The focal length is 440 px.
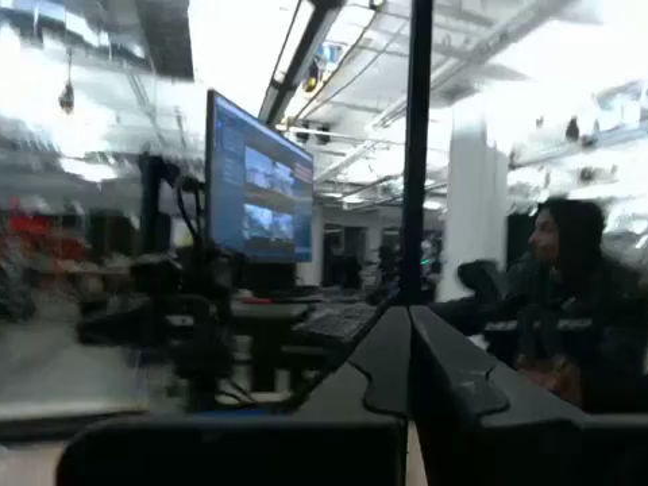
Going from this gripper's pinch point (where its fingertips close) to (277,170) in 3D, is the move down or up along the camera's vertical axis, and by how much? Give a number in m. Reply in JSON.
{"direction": "up", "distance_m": 0.251}

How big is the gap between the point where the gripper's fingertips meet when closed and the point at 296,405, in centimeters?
71.5

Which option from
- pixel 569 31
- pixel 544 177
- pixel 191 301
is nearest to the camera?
pixel 191 301

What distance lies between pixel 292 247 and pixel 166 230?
42.6 cm

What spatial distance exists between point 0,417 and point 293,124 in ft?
14.48

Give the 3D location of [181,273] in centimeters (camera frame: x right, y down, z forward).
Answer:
(-19.2, 4.1, 61.8)

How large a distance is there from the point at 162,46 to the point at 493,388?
4399 millimetres

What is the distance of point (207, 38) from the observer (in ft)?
12.17

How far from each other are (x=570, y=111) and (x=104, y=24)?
13.507 feet

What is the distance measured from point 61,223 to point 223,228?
159.72 inches

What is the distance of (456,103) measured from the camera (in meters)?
4.14

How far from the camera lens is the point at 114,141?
453.5 centimetres

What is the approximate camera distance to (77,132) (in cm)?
445.4

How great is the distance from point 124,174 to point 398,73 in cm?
286.0

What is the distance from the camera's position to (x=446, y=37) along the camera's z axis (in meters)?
3.36

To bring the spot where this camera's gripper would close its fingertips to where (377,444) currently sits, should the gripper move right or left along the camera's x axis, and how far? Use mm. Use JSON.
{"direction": "left", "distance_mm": 17}

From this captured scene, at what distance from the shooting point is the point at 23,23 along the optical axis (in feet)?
12.32

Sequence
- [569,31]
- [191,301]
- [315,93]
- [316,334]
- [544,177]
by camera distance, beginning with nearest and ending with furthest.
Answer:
[191,301]
[316,334]
[569,31]
[315,93]
[544,177]

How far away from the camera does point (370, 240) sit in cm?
502.9

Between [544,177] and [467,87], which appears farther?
[544,177]

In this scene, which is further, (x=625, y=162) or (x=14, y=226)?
(x=14, y=226)

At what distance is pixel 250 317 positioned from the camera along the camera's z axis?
1097 millimetres

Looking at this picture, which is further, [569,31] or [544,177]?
[544,177]

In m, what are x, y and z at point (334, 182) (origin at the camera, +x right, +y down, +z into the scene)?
(0.130, -0.687, 5.034)

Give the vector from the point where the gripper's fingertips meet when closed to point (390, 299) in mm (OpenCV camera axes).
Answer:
(106, 85, 708)

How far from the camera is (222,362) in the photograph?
0.73 meters

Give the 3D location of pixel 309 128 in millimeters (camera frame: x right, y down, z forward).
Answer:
(-140, -1243, 4822)
